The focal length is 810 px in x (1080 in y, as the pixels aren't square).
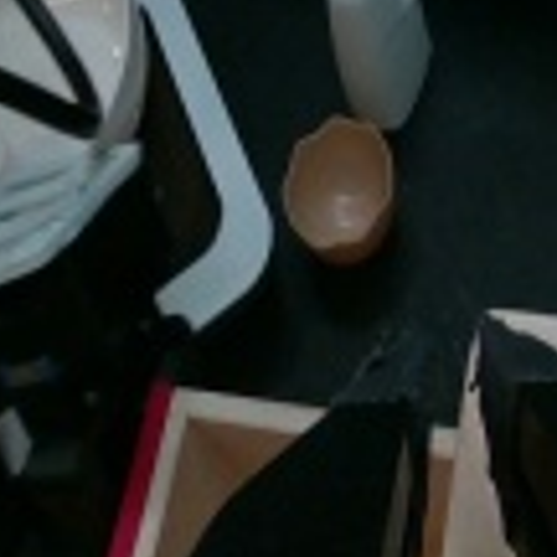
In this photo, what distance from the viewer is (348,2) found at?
300 mm

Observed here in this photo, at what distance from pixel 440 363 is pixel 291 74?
131 millimetres

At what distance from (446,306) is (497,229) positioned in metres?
0.031

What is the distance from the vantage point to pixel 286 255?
0.332 m

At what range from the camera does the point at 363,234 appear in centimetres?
29.9

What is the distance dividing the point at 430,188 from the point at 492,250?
0.034 metres

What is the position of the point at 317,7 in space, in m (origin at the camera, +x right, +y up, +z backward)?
(0.019, 0.095, -0.379)

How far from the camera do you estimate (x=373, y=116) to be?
333 millimetres

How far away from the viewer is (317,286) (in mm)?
322

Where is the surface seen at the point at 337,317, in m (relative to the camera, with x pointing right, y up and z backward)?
(0.023, -0.011, -0.313)

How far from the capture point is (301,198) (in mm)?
320

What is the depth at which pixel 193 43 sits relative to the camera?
35.3 cm

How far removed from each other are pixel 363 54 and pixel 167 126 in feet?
0.281

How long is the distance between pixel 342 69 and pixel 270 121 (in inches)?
1.90

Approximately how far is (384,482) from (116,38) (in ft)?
0.927

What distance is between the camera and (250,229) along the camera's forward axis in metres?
0.305

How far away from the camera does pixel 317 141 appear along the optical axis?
32.0cm

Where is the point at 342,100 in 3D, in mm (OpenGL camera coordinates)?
(28, 58, -352)
